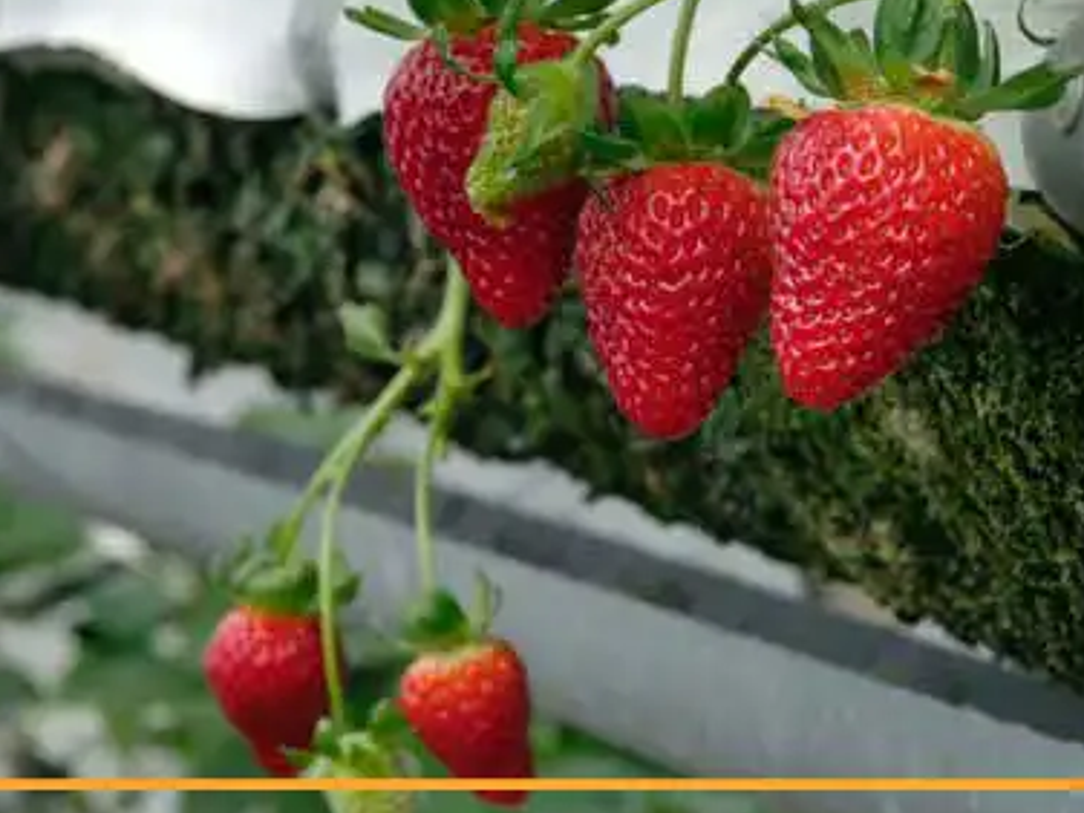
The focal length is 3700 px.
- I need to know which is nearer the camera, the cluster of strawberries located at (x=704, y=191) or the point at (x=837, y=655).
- Comparing the cluster of strawberries located at (x=704, y=191) and the point at (x=837, y=655), the smaller distance from the camera belongs to the cluster of strawberries located at (x=704, y=191).
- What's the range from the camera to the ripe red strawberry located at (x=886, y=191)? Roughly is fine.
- Relative to the camera, the ripe red strawberry located at (x=886, y=191) sits at a depth of 47 centimeters.
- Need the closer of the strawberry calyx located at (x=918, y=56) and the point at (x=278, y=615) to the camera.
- Of the strawberry calyx located at (x=918, y=56) and the point at (x=278, y=615), the lower depth value goes to the strawberry calyx located at (x=918, y=56).
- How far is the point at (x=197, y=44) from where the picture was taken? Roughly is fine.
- The range from the camera to the point at (x=197, y=44) is 76 centimeters.
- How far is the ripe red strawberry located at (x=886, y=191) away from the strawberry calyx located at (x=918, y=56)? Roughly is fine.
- The distance separating the ripe red strawberry located at (x=886, y=191) and the strawberry calyx located at (x=918, y=56) is roughly 2 centimeters.
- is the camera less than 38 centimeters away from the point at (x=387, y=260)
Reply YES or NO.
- NO
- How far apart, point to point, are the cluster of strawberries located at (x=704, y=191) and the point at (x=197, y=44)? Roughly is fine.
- The straight-line distance between the cluster of strawberries located at (x=704, y=191) and the point at (x=197, y=44) is 28 centimeters.
